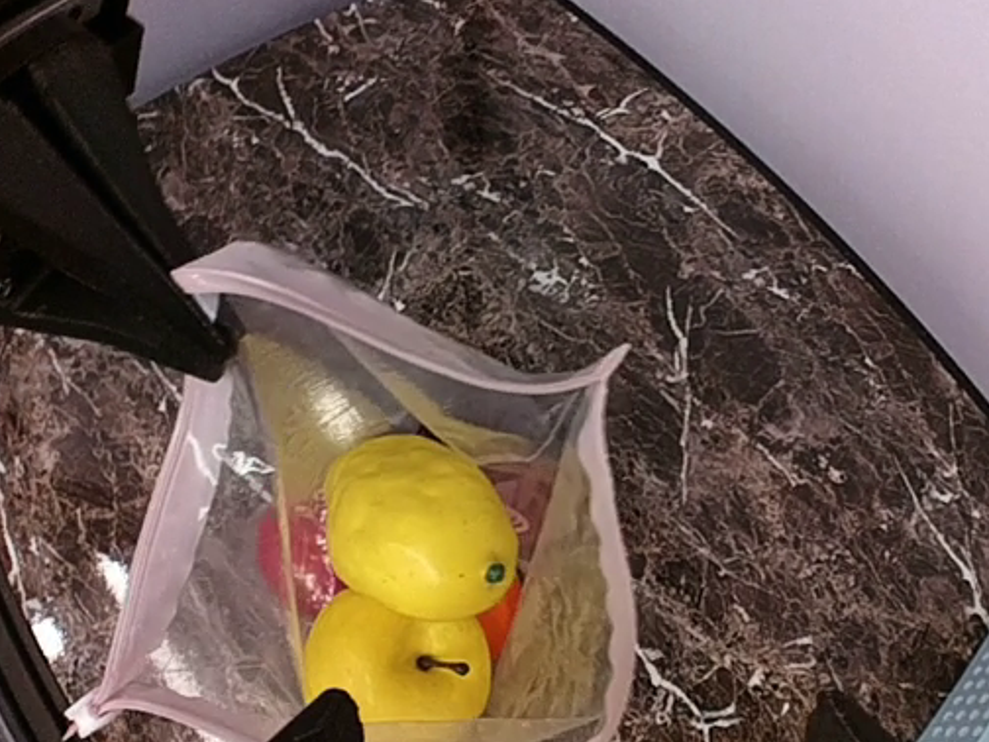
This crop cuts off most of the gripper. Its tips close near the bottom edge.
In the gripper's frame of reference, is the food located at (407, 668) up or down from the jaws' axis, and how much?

down 10.6 centimetres

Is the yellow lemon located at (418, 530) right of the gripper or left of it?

left

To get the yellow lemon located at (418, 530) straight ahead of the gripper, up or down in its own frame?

down

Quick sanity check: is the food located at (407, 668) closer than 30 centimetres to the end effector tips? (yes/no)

yes

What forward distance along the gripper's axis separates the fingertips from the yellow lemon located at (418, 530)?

about 9.8 centimetres

